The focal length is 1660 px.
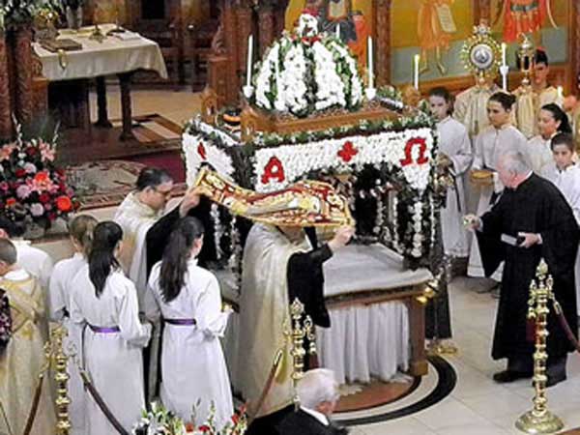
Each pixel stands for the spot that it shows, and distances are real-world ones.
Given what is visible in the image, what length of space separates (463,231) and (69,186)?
3.77 metres

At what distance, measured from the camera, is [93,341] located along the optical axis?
1083 cm

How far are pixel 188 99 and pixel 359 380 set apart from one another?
8.95 meters

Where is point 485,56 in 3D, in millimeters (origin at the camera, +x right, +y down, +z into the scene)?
(1852, -1523, 15727)

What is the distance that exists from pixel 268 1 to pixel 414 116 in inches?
168

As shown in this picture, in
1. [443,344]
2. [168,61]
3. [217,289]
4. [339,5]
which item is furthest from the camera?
[168,61]

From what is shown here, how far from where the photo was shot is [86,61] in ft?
59.8

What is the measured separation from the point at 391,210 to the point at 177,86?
879 cm

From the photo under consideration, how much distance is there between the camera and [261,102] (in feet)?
39.3

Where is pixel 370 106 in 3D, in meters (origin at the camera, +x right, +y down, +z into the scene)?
(0.59, -0.82, 12.24)

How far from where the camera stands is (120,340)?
10.8 metres

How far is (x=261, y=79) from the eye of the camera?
1191cm

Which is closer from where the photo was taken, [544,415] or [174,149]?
[544,415]

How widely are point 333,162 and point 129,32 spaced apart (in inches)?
309

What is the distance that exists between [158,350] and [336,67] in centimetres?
241

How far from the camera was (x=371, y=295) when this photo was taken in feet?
40.5

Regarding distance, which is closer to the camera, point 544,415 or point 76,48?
point 544,415

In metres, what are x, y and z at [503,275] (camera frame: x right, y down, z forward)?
(1.62, 0.44, 12.62)

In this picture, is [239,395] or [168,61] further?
[168,61]

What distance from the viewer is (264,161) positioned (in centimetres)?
1174

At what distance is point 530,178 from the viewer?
12.4 meters

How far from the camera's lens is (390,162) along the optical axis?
1216 cm

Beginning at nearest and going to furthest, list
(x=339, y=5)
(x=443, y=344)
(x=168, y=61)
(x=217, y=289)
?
(x=217, y=289) < (x=443, y=344) < (x=339, y=5) < (x=168, y=61)
